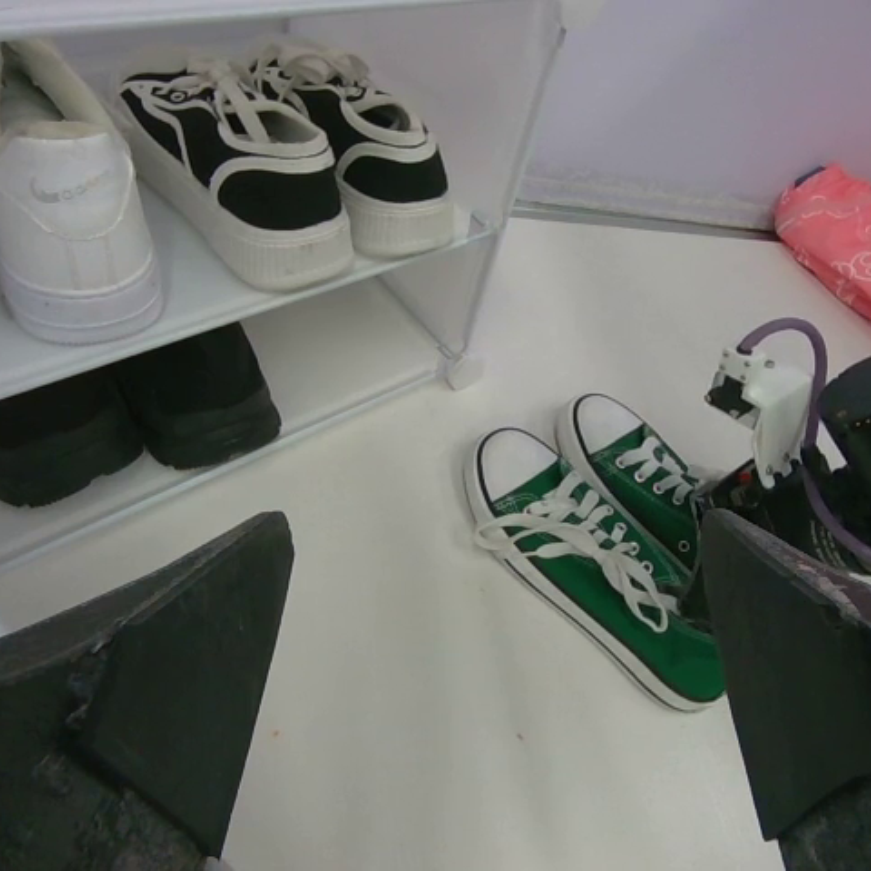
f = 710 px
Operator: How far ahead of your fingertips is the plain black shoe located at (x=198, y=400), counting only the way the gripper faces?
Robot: 23 centimetres.
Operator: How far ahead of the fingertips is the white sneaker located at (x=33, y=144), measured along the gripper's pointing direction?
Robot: 20 centimetres.
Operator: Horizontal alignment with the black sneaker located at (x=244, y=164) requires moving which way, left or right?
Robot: Left.
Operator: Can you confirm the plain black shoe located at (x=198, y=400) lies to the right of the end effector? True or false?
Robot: False.
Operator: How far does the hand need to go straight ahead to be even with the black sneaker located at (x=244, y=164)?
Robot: 28 centimetres.
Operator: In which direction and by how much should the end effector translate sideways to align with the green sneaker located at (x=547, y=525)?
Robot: 4 centimetres to the right.
